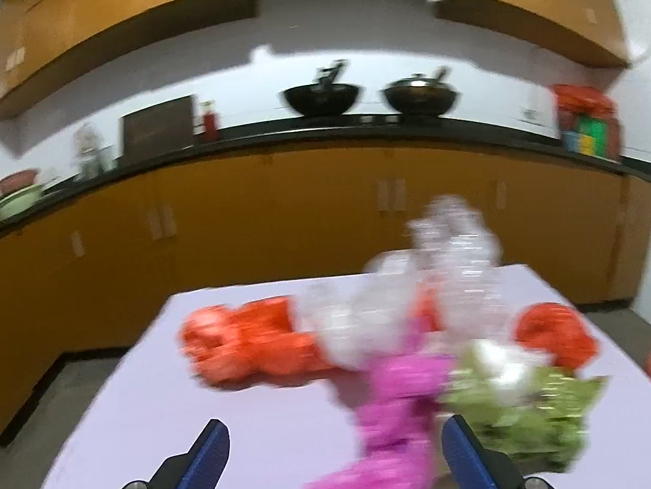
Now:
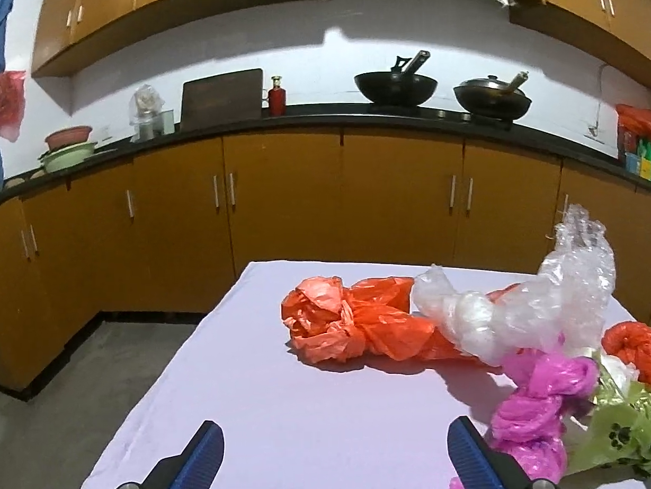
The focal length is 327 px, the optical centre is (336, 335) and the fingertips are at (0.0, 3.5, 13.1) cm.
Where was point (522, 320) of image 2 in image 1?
[366, 326]
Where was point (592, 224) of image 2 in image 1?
[464, 212]
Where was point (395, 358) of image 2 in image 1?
[281, 373]
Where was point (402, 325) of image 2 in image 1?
[279, 342]
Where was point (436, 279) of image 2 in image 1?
[327, 291]
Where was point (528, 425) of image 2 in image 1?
[381, 429]
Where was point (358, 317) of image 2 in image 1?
[245, 339]
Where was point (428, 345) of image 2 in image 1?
[309, 357]
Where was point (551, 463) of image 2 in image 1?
[417, 466]
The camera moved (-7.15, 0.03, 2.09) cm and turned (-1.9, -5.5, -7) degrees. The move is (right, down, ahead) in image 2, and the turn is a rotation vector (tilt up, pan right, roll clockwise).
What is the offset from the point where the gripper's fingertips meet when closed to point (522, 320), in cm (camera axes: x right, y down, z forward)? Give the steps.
Match in image 1: (366, 326)
Lens distortion: too large to triangulate
Estimated depth ≈ 16.3 cm
Right of the camera ≈ 10.4 cm
Down from the camera ≈ -0.8 cm
Offset = (right, down, depth) - fingertips = (10.4, -0.8, 16.3) - (0.0, 3.5, 13.1) = (10.4, -4.3, 3.2) cm
If I closed now, would that point be between the fingertips? no
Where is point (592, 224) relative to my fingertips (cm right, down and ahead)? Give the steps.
Match in image 1: (464, 212)
Lens distortion: too large to triangulate
Estimated depth ≈ 18.7 cm
Right of the camera ≈ 20.1 cm
Down from the camera ≈ -8.7 cm
Offset = (right, down, depth) - fingertips = (20.1, -8.7, 18.7) - (0.0, 3.5, 13.1) = (20.1, -12.2, 5.6) cm
If I closed now, would that point be between the fingertips? no
